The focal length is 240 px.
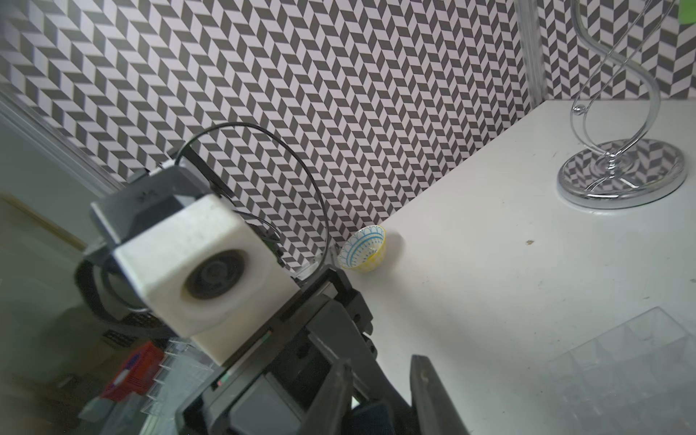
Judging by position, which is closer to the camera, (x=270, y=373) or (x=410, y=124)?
(x=270, y=373)

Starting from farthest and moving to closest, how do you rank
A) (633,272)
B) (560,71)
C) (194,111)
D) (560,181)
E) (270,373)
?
(560,71), (194,111), (560,181), (633,272), (270,373)

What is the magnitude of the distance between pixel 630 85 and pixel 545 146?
0.187m

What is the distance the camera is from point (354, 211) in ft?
2.198

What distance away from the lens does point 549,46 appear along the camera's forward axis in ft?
1.992

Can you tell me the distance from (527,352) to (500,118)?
2.043 feet

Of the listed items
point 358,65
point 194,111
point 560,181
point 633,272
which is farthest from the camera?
point 358,65

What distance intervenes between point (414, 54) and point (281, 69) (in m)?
0.303

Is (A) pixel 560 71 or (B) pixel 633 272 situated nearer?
(B) pixel 633 272

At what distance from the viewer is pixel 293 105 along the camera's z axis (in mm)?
529

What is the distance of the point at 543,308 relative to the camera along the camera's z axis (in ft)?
1.033

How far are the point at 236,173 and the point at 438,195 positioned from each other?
483mm

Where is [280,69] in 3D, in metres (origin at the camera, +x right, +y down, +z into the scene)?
(-0.180, -0.306, 0.497)

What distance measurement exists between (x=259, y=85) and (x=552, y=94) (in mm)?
750

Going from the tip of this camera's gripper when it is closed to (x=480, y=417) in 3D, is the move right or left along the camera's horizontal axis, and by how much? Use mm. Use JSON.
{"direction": "right", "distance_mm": 124}

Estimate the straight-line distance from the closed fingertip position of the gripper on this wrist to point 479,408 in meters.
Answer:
0.261

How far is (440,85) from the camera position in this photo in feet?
2.001

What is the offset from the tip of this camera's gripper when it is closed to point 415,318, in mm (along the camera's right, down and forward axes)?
(78, 87, 301)

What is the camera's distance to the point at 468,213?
50.8 centimetres

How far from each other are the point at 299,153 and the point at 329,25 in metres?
0.250

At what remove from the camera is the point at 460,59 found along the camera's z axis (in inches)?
23.60

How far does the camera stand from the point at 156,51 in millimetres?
432

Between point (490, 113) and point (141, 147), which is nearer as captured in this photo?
point (141, 147)

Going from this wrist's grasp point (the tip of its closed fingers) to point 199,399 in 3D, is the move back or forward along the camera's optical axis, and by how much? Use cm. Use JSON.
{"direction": "forward", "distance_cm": 1.9}

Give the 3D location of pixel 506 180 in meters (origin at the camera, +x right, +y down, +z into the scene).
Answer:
(0.298, -0.096, 0.522)

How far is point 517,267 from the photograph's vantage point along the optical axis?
1.217ft

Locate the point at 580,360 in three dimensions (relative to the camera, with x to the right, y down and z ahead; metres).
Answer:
(0.228, 0.133, 0.260)
